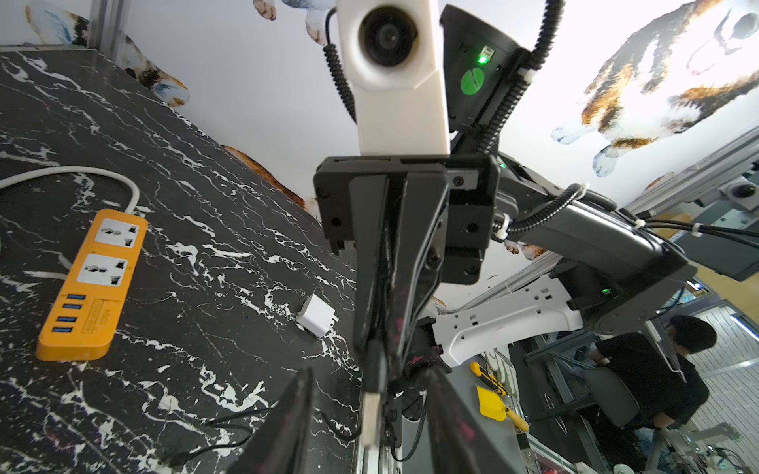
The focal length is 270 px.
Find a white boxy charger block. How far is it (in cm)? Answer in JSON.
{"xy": [317, 318], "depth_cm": 45.2}
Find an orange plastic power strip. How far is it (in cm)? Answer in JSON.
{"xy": [83, 318], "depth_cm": 25.9}
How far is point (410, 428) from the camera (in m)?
0.485
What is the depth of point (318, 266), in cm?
56.9
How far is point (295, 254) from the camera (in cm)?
54.1
